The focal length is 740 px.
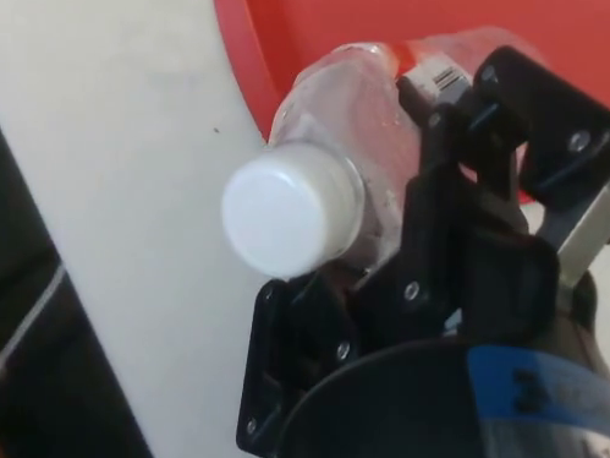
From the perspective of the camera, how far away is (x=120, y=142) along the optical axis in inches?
20.67

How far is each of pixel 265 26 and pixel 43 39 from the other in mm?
166

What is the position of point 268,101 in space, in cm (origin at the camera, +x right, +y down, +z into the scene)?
(-2.2, -7.8, 45.7)

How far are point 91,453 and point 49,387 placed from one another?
0.574 feet

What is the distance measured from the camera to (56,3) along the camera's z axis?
19.64 inches

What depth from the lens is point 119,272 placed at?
566 millimetres

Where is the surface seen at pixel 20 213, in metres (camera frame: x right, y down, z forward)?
(-0.601, -0.032, 1.578)

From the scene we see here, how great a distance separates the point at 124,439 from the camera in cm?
159.6

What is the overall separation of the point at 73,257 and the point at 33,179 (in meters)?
0.066

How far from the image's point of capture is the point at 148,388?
0.603 m

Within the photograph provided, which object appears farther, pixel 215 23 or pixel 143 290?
pixel 143 290

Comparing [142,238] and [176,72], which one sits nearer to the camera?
[176,72]

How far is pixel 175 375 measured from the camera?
590 mm

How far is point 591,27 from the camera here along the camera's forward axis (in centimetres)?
42.0

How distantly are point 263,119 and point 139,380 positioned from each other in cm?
25.8

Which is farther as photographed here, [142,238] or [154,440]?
[154,440]

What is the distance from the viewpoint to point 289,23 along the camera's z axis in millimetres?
458

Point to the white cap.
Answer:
[287,206]
